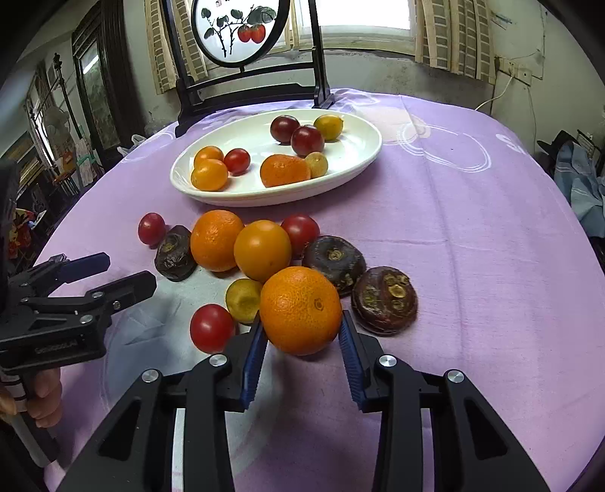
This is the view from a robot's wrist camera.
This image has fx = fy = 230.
**Grasp planning: width of the orange fruit at [301, 310]?**
The orange fruit at [301, 310]: about 3.8 centimeters.

**If you measured from the camera, would the small yellow fruit at [316, 159] or the white plate be closer?**
The small yellow fruit, it seems.

**What's the distance to the red tomato at [211, 327] from the camera position?**
The depth is 12.1 centimeters.

